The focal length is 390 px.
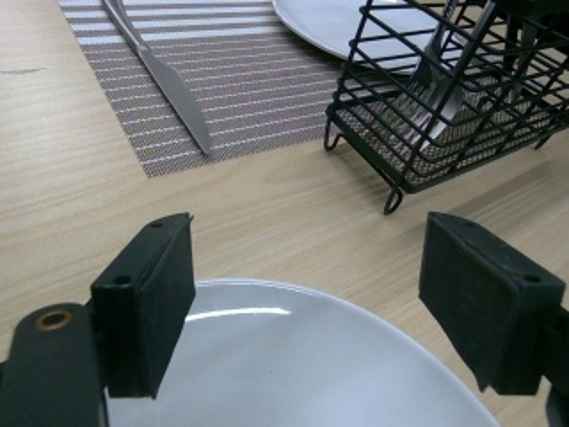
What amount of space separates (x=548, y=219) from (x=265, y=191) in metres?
0.203

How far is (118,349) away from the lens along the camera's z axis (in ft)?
0.223

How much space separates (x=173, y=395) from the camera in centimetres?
13.5

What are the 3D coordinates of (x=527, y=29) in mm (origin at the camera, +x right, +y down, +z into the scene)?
(164, -124, 260)

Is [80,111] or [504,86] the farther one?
[80,111]

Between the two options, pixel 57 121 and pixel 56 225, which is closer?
pixel 56 225

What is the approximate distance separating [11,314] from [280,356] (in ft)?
0.360

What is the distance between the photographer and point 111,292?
0.066m

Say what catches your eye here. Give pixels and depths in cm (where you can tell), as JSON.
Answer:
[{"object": "knife", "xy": [160, 75], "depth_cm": 27.5}, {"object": "black wire basket", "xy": [472, 98]}, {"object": "white plate", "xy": [294, 365], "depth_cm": 15.1}]

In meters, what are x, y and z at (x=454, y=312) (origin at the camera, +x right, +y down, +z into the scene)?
(0.038, 0.022, 0.087)

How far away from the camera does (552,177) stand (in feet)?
1.019

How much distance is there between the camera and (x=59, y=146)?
216mm

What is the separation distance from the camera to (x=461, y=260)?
8.4 cm

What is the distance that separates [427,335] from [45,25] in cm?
34.6

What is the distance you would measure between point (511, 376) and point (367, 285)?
0.129 m

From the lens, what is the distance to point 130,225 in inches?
7.57

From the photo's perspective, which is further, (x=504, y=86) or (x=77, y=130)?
(x=77, y=130)

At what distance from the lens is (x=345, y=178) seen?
0.826 feet
